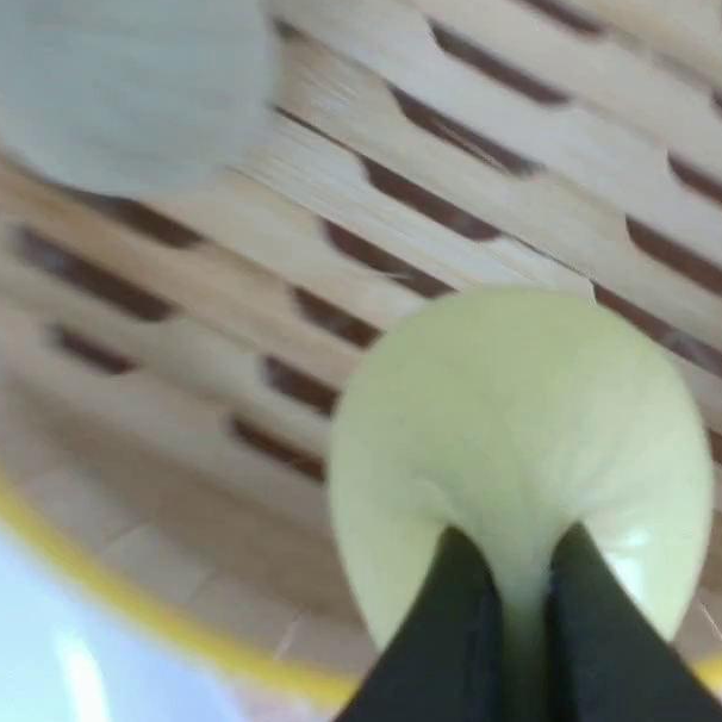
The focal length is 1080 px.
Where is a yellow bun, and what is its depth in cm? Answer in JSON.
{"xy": [521, 428], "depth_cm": 11.8}
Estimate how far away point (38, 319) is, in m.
0.227
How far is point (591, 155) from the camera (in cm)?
22.3
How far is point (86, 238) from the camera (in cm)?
22.7
